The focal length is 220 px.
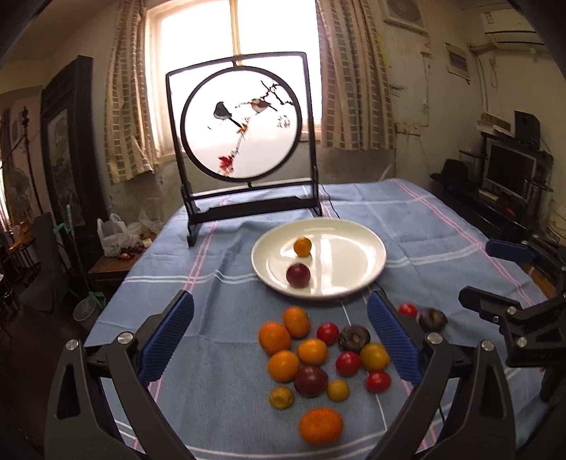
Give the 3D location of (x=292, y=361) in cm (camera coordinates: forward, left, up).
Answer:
(21.7, -1.4, -14.7)

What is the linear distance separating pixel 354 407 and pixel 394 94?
1.454 m

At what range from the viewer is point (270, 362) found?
220 mm

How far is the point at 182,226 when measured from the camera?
60.2 cm

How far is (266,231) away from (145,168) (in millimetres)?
865

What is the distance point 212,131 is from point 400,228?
0.525m

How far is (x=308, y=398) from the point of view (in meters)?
0.194

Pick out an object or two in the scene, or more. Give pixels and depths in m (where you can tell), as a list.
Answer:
- small orange fruit (302, 246): 0.422 m
- tabletop (442, 226): 0.468 m
- black-framed round bird screen (242, 122): 0.470 m
- purple plum (298, 274): 0.343 m
- bright window (240, 24)
- white plate (371, 261): 0.383 m

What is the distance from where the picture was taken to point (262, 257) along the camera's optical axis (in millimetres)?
422

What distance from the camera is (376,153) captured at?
1.165 metres

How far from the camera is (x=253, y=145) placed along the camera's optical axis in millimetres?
502

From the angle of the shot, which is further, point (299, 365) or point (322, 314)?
point (322, 314)

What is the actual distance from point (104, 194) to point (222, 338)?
1.615m

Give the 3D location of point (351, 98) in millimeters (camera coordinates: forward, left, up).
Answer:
(879, -349, 658)

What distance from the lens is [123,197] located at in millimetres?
1235

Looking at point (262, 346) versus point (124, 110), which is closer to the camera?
point (262, 346)

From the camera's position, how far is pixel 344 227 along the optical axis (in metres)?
0.483

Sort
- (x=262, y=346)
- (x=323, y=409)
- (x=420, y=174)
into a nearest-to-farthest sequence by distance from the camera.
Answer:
1. (x=323, y=409)
2. (x=262, y=346)
3. (x=420, y=174)
